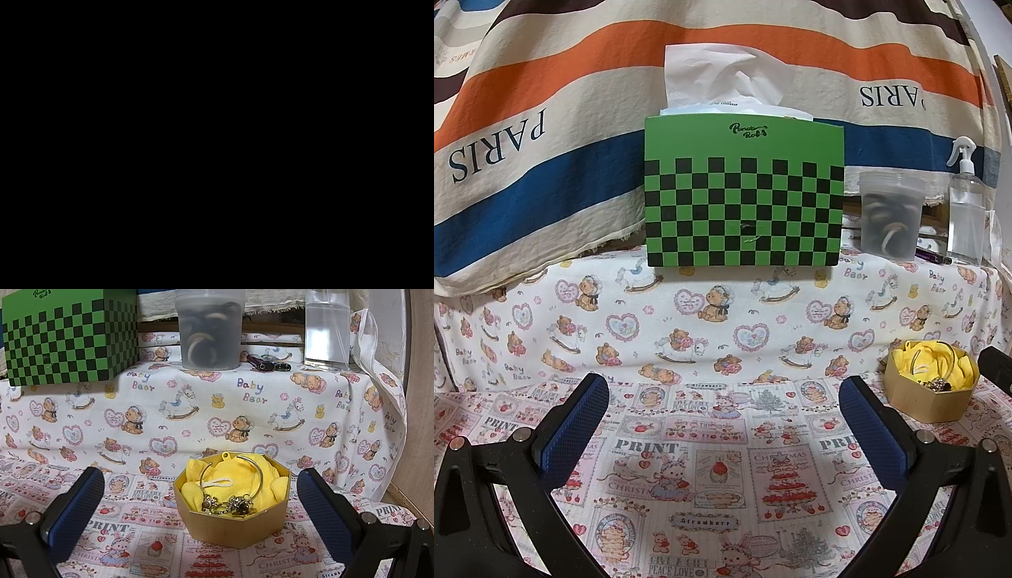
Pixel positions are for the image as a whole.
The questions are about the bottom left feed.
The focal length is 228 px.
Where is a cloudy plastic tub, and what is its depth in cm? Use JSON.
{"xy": [209, 327], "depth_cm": 25.7}
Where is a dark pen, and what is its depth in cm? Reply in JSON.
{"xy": [262, 364], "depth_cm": 27.1}
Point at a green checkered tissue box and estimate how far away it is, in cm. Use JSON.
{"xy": [70, 331], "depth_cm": 21.9}
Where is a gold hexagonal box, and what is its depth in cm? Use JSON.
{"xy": [233, 527], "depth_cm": 17.2}
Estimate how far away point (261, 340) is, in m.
0.351
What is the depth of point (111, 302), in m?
0.228
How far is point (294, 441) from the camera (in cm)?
27.1
